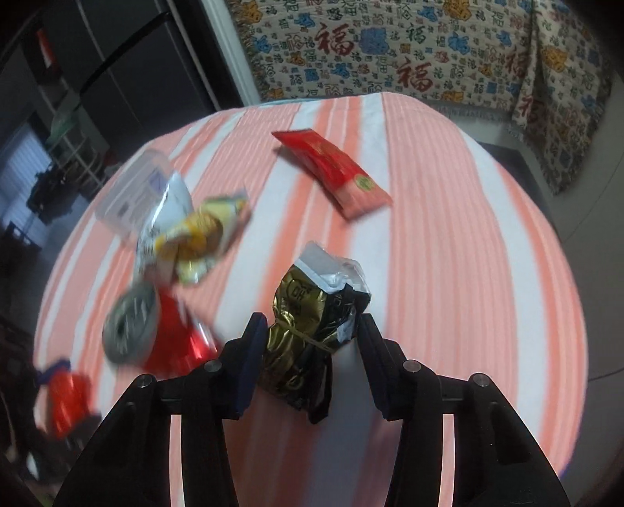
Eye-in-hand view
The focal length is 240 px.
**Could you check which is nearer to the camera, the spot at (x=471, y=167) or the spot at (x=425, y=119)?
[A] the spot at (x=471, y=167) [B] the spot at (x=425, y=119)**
A

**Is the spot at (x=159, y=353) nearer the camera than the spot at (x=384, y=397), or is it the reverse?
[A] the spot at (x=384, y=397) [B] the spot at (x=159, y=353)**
A

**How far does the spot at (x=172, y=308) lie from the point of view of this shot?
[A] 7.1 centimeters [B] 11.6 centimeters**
B

